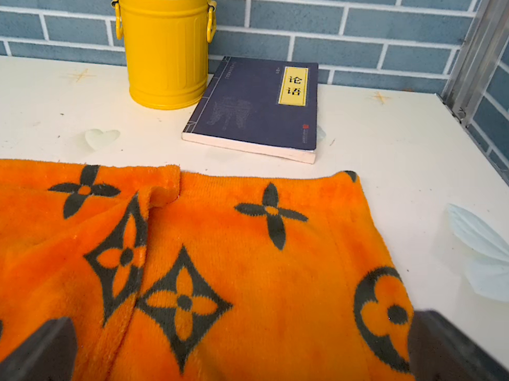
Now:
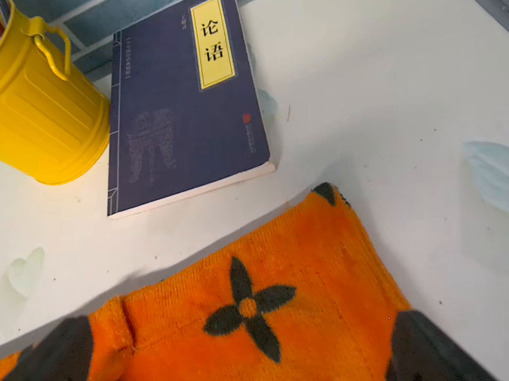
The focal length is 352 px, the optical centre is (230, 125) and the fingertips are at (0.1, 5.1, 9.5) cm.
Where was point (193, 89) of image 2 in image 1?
[272, 101]
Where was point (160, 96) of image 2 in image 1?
[246, 94]
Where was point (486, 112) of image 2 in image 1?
[468, 196]
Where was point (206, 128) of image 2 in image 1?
[274, 121]
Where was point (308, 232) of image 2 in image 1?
[329, 192]
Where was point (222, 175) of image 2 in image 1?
[277, 145]
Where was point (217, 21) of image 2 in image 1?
[301, 79]
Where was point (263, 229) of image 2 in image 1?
[297, 179]
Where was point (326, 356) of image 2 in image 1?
[317, 258]
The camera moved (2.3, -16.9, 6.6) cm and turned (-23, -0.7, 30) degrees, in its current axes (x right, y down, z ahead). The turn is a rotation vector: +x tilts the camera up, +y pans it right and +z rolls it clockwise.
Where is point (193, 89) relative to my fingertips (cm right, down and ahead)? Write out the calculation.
In image 1: (272, 101)
Lens distortion: small
Corrected for the turn = (272, 101) rotated by (23, 0.7, -30) degrees = (222, -69)
Disparity in y = -69 - 89 = -158 px
Pixels from centre = -69 - 125 = -194 px
Depth = (focal length × move down - pixels from centre × move ahead) / disparity = (352 × (-16.9) - (-194) × 6.6) / (-158) = (-5948.8 - (-1280.4)) / (-158) = -4668.4 / (-158) = 29.5 cm
Right of the camera = (x - centre x) × depth / focal length = (193 - 230) × 29.5 / 352 = -3.1 cm
Down from the camera = (y - centre y) × depth / focal length = (89 - 125) × 29.5 / 352 = -3.0 cm
Offset = (right, down, depth) - fingertips = (-3.1, -3.0, 29.5) - (0.1, 5.1, 9.5) = (-3.2, -8.1, 20.0) cm
Would the fingertips close on that exact spot? no
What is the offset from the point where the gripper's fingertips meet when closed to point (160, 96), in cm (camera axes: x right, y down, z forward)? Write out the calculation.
In image 1: (246, 94)
Lens distortion: small
Corrected for the turn = (246, 94) rotated by (23, 0.7, -30) degrees = (193, -61)
Disparity in y = -61 - 96 = -157 px
Pixels from centre = -61 - 125 = -186 px
Depth = (focal length × move down - pixels from centre × move ahead) / disparity = (352 × (-16.9) - (-186) × 6.6) / (-157) = (-5948.8 - (-1227.6)) / (-157) = -4721.2 / (-157) = 30.1 cm
Right of the camera = (x - centre x) × depth / focal length = (160 - 230) × 30.1 / 352 = -6.0 cm
Down from the camera = (y - centre y) × depth / focal length = (96 - 125) × 30.1 / 352 = -2.5 cm
Offset = (right, down, depth) - fingertips = (-6.0, -2.5, 30.1) - (0.1, 5.1, 9.5) = (-6.1, -7.6, 20.6) cm
Would the fingertips close on that exact spot? no
